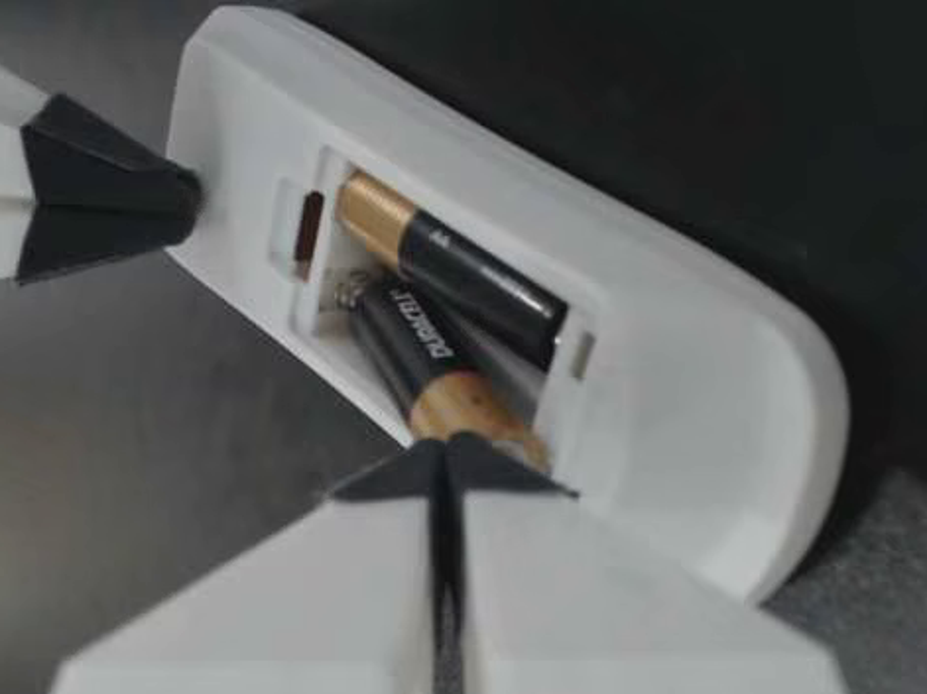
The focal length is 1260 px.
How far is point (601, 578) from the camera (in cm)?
8.1
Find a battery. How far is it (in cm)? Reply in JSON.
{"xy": [443, 398], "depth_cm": 17.4}
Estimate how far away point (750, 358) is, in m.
0.154
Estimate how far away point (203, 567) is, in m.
0.295
